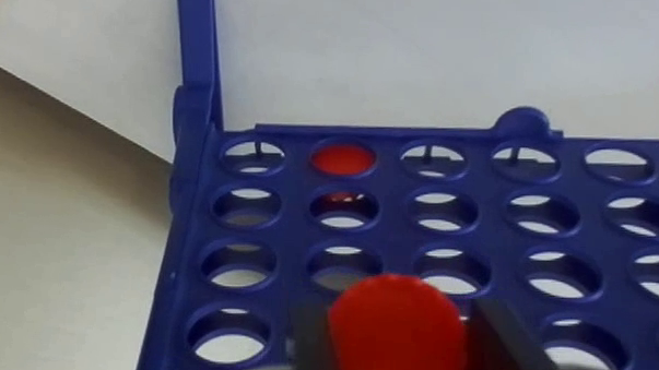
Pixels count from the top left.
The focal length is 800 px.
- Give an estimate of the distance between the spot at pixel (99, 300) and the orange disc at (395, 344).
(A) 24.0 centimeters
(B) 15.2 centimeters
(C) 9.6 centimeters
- (A)
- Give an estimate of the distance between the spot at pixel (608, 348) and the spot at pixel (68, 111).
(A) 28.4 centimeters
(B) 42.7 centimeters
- (A)
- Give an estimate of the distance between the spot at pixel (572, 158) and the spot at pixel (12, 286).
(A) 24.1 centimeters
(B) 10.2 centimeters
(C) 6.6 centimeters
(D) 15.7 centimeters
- (A)
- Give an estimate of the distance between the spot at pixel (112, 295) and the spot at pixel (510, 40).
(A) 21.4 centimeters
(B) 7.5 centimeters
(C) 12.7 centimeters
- (A)
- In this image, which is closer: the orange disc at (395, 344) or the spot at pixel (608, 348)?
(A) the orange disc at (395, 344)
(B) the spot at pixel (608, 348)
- (A)
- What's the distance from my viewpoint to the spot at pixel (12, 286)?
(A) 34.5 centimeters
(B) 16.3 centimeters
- (A)
